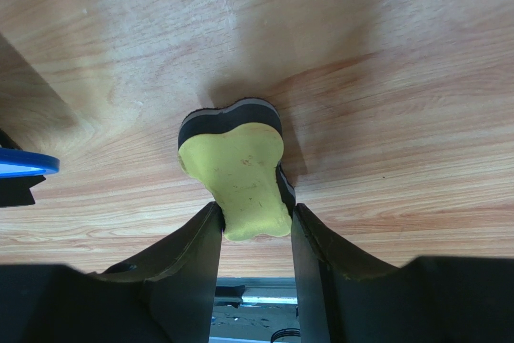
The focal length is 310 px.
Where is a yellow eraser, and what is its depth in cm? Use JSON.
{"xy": [237, 161], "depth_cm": 11.2}
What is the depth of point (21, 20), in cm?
11.3
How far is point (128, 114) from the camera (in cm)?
13.9
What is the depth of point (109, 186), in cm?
18.5
